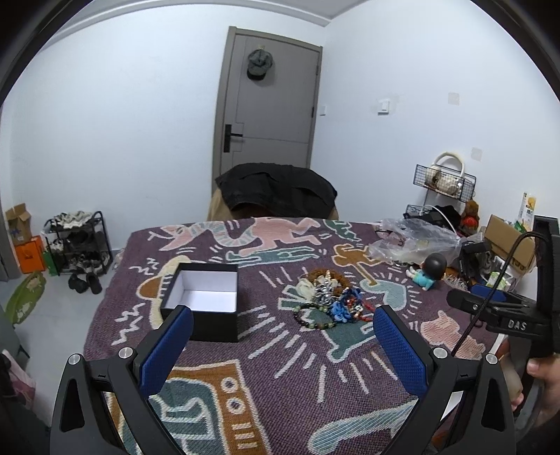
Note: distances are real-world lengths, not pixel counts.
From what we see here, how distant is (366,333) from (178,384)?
0.931 ft

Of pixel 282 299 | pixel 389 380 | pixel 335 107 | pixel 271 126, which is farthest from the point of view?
pixel 271 126

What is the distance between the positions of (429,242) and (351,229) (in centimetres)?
26.5

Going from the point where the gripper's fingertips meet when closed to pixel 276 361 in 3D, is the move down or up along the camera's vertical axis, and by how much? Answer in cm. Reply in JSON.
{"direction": "down", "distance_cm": 12.0}

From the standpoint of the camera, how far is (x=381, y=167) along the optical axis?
1148mm

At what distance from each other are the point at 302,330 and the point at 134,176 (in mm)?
1758

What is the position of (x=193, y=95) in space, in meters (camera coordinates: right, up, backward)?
(-0.691, 1.155, -1.284)

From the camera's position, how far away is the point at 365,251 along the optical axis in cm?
57.0

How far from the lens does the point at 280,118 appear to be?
5.326ft

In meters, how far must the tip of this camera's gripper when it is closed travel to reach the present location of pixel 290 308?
0.23

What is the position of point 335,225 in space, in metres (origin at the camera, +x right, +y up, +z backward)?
(0.174, 0.057, -0.682)

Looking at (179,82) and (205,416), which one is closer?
(205,416)

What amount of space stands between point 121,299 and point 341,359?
1.220ft

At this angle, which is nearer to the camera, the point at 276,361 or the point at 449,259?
the point at 276,361

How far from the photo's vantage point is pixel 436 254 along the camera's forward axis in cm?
40.3

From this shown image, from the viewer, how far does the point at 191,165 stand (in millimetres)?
1546

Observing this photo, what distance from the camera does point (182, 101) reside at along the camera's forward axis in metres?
1.28

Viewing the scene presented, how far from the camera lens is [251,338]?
28.4 centimetres

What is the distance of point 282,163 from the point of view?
1824 mm

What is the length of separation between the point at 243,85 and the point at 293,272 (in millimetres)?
1656

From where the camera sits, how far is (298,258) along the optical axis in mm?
504

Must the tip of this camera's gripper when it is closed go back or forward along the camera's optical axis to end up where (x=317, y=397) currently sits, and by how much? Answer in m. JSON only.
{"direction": "forward", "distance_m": 0.076}

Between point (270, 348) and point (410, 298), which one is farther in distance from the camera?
point (410, 298)

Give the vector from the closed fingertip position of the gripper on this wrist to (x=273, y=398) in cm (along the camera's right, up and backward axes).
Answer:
(-0.9, -14.4, -7.2)

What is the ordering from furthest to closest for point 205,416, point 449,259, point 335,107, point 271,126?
point 271,126 > point 335,107 > point 449,259 > point 205,416

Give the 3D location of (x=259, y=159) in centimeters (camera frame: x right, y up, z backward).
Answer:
(-18.8, 71.5, -173.3)

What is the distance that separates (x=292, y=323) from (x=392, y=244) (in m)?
0.39
